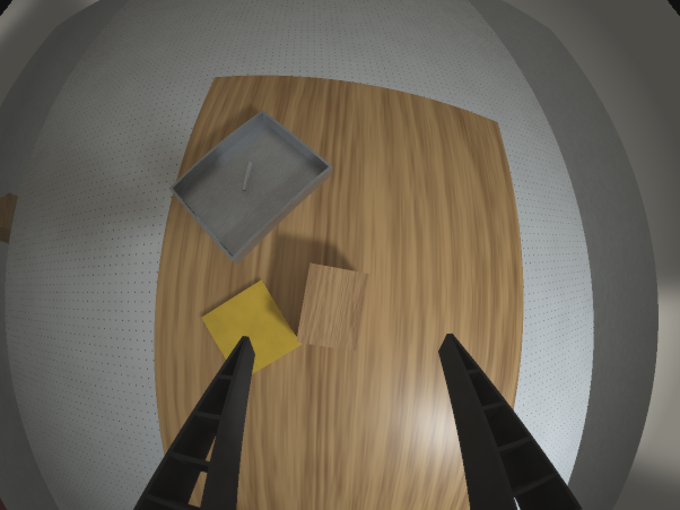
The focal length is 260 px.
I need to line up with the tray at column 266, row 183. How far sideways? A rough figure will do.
8 cm left
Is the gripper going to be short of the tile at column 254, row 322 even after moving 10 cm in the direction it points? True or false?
false
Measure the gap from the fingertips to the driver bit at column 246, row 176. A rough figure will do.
20 cm
